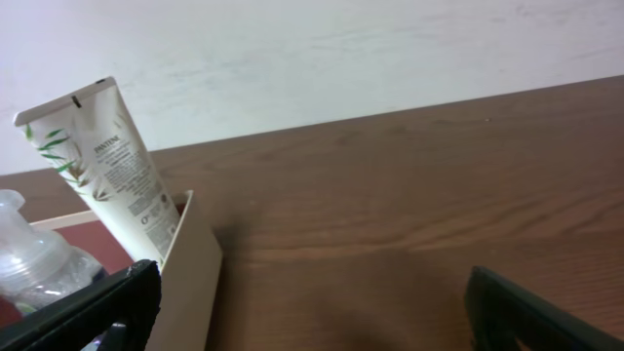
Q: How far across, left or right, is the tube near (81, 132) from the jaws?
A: Left: 16.1 centimeters
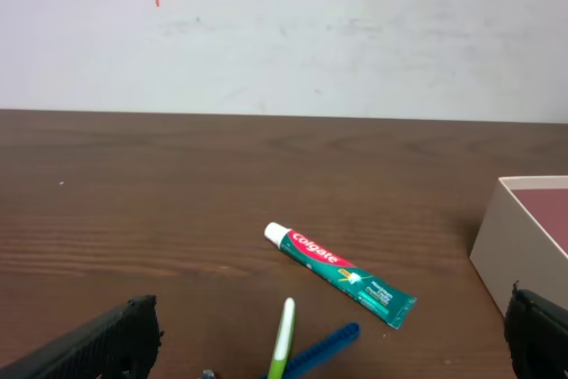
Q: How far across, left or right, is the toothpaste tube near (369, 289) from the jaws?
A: Right: 3.6 centimeters
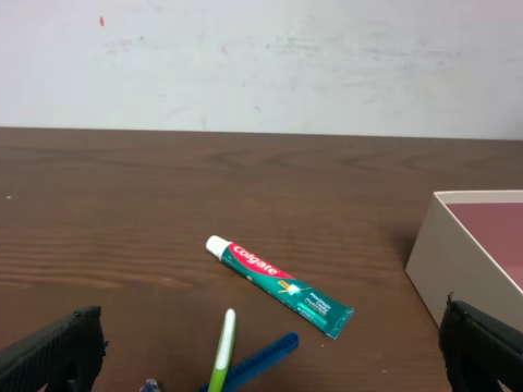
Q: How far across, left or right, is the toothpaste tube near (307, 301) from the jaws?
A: Right: 3.6 centimeters
